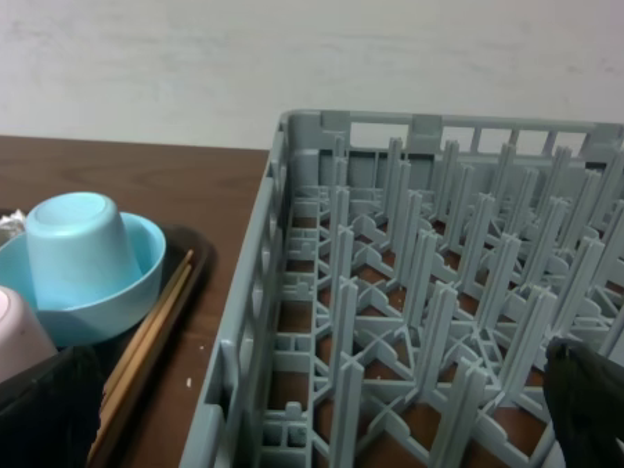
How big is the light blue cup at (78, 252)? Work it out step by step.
Actual span ≈ 7.5 cm
Edges: (59, 195), (94, 300)
Apparent span = √((94 - 59)² + (300 - 195)²) = 111 px
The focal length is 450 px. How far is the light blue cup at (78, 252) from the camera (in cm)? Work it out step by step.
Distance = focal length × actual span / apparent span = 450 × 7.5 / 111 = 30.4 cm
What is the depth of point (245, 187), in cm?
50.8
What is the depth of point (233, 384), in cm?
17.3
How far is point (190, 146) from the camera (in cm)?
60.2
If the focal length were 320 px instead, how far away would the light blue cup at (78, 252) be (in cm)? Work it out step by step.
Distance = focal length × actual span / apparent span = 320 × 7.5 / 111 = 21.6 cm
